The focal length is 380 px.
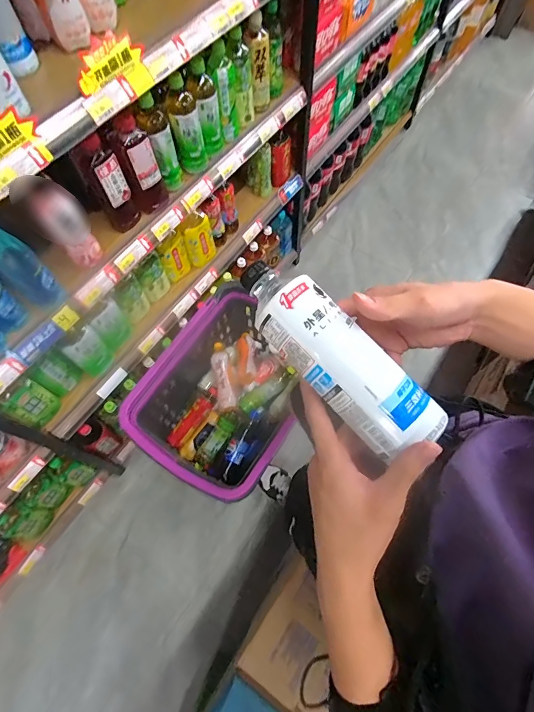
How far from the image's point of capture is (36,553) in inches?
48.36

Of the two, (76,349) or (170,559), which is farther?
(170,559)

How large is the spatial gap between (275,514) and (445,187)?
70.04 inches

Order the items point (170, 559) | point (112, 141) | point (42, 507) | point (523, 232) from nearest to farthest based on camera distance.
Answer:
1. point (112, 141)
2. point (42, 507)
3. point (170, 559)
4. point (523, 232)

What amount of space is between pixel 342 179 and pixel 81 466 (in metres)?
1.630

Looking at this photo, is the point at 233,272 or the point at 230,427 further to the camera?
the point at 233,272

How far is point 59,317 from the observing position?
792mm

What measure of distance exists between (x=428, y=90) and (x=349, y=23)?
4.482 ft

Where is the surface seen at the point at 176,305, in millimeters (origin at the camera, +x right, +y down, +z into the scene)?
(-276, -153, 1149)

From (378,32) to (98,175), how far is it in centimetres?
127.6

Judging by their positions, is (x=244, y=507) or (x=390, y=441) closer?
(x=390, y=441)

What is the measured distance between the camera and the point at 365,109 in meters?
1.586

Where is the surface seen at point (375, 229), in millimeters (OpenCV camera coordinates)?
(526, -612, 1821)

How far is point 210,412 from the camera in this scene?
1220 millimetres

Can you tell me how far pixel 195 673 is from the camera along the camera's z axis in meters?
1.165

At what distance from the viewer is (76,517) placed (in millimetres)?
1286

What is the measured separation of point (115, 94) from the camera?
628 mm

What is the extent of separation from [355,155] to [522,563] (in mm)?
1910

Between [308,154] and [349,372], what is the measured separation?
1.312 m

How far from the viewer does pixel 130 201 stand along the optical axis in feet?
2.717

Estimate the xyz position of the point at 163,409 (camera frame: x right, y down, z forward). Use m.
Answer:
(-0.327, 0.169, 1.194)

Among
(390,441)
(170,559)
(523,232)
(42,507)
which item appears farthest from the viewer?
(523,232)

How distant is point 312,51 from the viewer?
1.062 m
